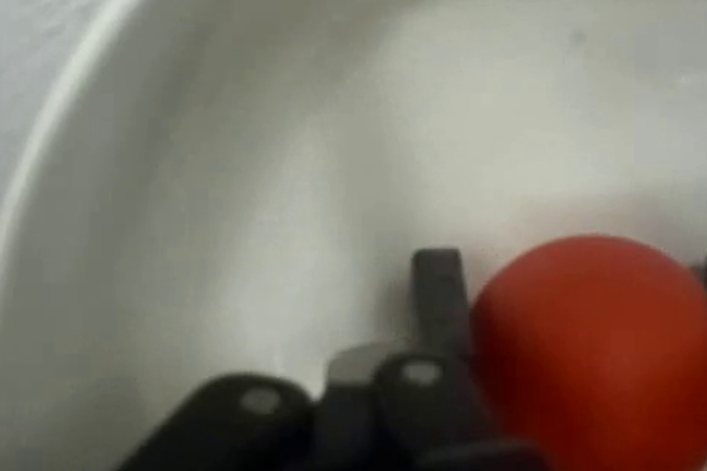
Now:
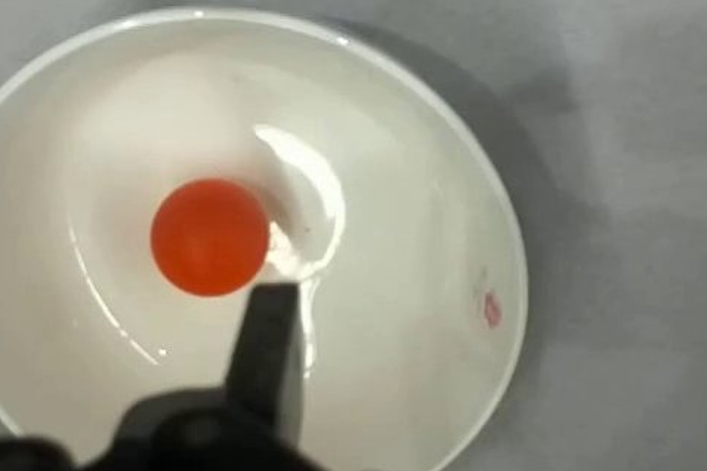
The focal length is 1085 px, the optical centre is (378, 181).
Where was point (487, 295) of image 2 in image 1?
out of view
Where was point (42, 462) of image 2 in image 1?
on the gripper
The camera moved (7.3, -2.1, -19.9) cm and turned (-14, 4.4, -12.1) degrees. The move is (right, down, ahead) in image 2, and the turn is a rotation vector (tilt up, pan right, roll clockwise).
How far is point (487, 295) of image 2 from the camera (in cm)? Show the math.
Match in image 1: out of view, so can't triangulate
Depth by eye ≈ 33.7 cm
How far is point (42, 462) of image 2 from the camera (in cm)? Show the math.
Match in image 1: it moves with the camera, so can't triangulate
Depth by eye ≈ 10.9 cm
